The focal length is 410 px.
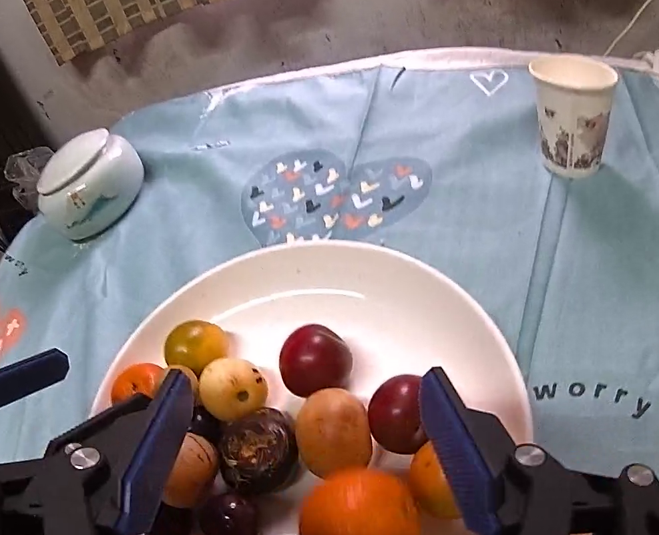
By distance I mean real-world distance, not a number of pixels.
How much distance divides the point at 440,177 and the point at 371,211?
2.49 inches

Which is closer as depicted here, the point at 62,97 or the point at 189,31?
the point at 189,31

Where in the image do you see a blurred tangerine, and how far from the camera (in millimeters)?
(359, 522), 119 millimeters

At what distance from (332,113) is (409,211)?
0.172 metres

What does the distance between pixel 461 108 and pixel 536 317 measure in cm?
23.0

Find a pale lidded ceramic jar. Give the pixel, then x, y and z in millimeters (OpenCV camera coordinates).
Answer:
[91,192], at (-249, -80, 373)

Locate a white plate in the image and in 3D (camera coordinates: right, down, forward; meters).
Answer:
[314,262], at (-0.009, -0.003, 0.261)

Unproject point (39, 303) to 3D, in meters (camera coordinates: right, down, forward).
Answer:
(-0.312, 0.039, 0.363)

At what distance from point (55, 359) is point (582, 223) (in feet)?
1.113

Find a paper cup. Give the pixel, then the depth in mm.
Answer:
(575,125), 245 mm

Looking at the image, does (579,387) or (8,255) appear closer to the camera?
(579,387)

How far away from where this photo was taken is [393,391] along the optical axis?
180 mm

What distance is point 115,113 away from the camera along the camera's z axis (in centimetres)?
116.2

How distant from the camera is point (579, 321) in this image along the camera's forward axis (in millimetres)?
210

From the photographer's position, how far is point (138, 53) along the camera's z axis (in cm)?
98.2

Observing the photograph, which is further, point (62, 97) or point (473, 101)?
point (62, 97)

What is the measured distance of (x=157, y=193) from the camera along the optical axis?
0.422 metres

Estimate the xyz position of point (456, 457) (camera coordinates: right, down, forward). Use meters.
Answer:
(0.031, 0.046, 0.089)

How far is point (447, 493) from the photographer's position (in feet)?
0.475

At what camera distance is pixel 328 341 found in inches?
8.15

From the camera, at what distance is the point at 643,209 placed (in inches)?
9.33
